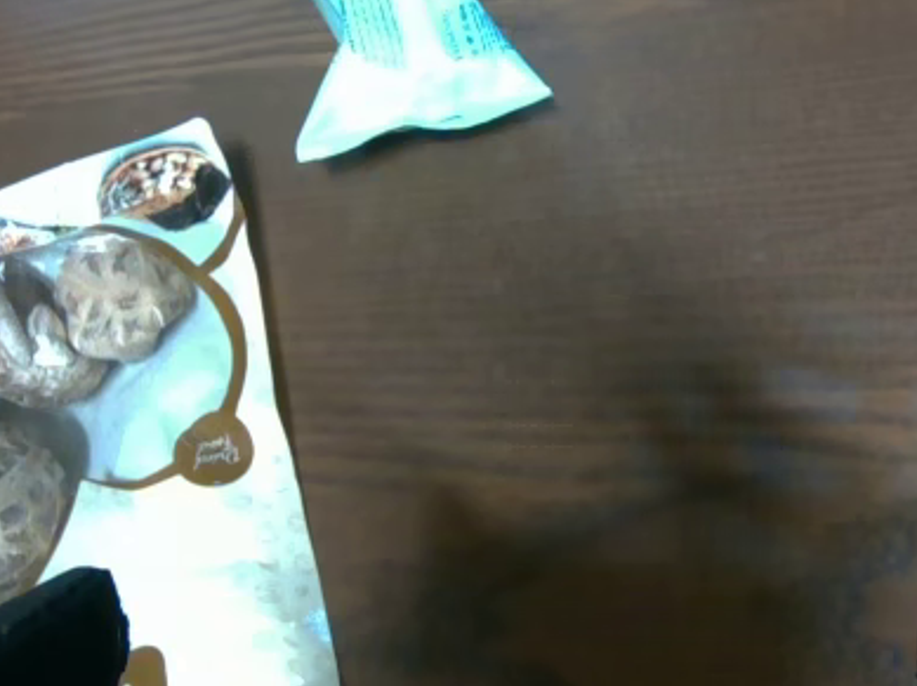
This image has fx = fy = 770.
If we moved the mushroom snack pack located at 20,331 instead of the camera, which way sideways would it need to go to be horizontally centred in the photo?
right
Would the gripper's fingertips need to travel 12 inches or less in a straight line to reach the teal snack pack located at 427,71? Return a boolean.
true
Down or up: in the picture, where is the mushroom snack pack located at 20,331 compared with the teal snack pack located at 427,71?
down
